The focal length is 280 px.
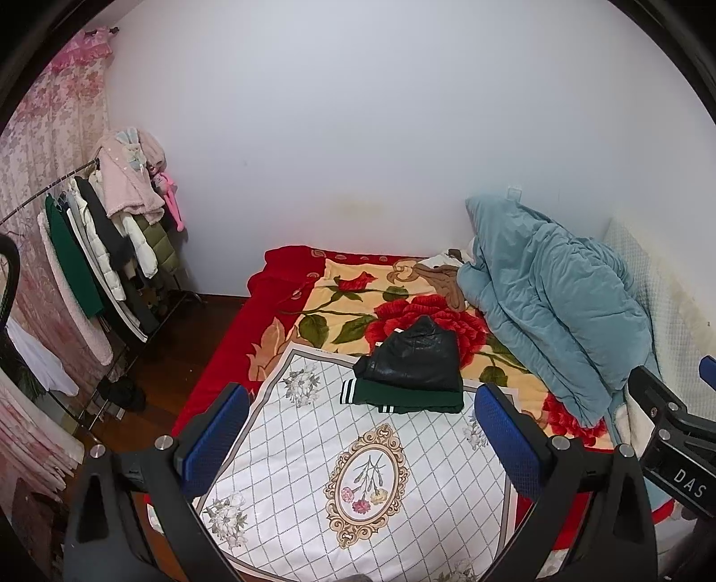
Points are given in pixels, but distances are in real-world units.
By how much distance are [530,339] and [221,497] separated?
1.30 m

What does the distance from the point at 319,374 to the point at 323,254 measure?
90.5 centimetres

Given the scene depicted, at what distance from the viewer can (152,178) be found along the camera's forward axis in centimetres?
135.9

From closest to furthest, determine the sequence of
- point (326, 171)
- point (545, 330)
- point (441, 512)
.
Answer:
point (441, 512), point (545, 330), point (326, 171)

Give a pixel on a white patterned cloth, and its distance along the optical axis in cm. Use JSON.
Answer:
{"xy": [358, 470], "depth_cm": 69.8}

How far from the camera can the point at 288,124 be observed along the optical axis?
3.933 ft

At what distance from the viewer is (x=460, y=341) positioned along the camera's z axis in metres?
1.14

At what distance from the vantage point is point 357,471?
0.69 meters

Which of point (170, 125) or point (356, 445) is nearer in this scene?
point (356, 445)

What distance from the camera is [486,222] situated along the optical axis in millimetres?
1239

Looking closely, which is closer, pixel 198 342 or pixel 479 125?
pixel 479 125

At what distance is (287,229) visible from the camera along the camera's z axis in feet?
5.38

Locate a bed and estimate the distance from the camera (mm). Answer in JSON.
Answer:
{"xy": [214, 385], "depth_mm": 965}

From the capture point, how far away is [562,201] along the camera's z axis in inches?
48.45

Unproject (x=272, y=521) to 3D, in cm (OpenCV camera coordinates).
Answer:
(-25.6, 63.0, 56.2)

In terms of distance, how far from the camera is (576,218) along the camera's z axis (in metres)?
1.27

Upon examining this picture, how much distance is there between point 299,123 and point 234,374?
4.180ft

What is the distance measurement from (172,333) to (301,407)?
5.026 ft

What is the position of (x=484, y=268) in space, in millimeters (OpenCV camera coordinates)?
(617, -168, 1265)
